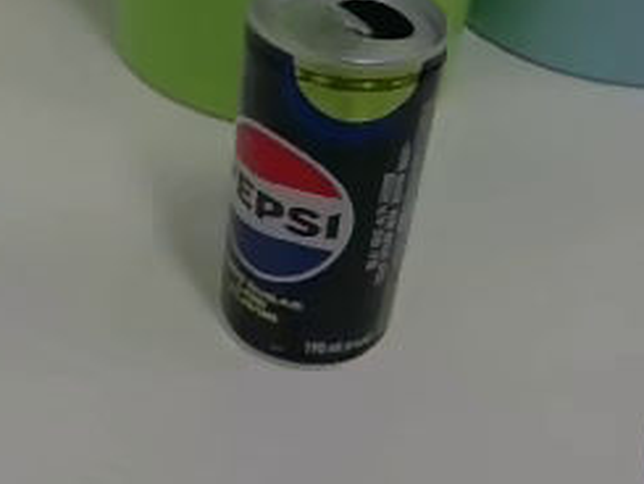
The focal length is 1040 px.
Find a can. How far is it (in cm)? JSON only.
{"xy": [337, 103], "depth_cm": 24.9}
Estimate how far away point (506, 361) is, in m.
0.31
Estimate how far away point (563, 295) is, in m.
0.33
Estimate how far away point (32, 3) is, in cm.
47.6
